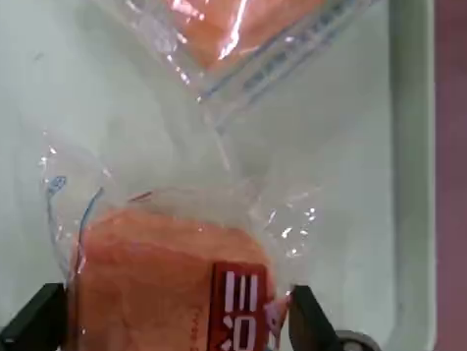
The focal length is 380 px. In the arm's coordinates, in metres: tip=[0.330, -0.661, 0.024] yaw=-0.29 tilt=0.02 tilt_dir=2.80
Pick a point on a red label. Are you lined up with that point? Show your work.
Red label: pixel (238, 327)
Going straight down, the gripper lands at: (179, 290)
Gap right in the image ~ 0.023 m
Gap up in the image ~ -0.001 m
Image right, in the arm's axes = (cos(yaw), sin(yaw)) = (cos(-0.29), sin(-0.29)) = (0.958, -0.286)
Image up, in the arm's axes = (-sin(yaw), cos(yaw)) = (0.286, 0.958)
Move = gap right * image right + gap up * image up = 0.023 * (0.958, -0.286) + (-0.001) * (0.286, 0.958) = (0.022, -0.008) m
Target = tip + move = (0.330, -0.661) + (0.022, -0.008) = (0.352, -0.669) m
Length of the move = sqrt(0.022**2 + (-0.008)**2) = 0.023 m
Lined up (within 0.02 m)? 0.023 >= 0.02, so no
